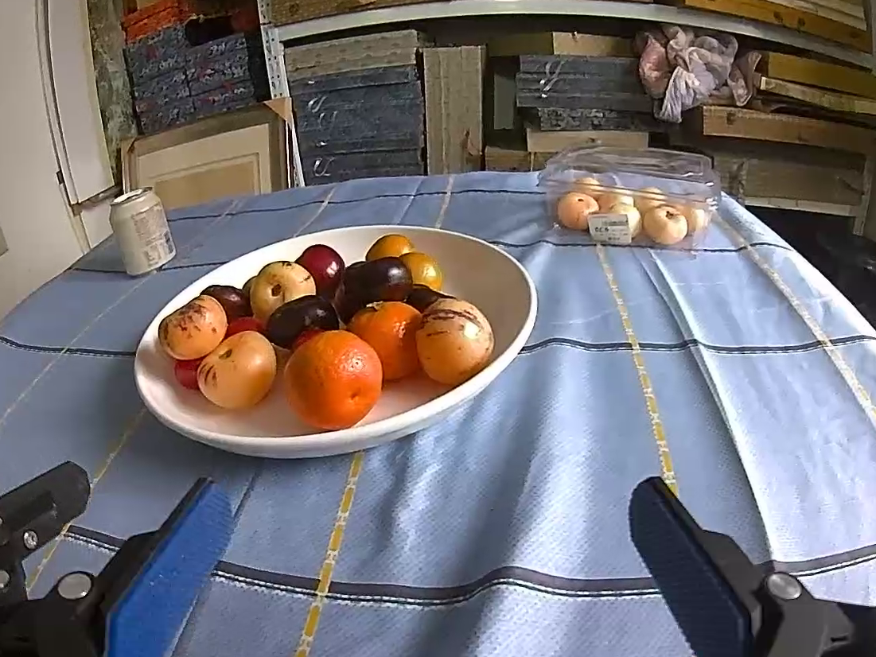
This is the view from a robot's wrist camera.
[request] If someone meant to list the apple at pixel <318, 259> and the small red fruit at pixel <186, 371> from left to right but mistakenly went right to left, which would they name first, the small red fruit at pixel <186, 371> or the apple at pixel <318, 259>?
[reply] the apple
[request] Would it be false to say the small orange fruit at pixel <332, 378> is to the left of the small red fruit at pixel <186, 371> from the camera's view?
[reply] yes
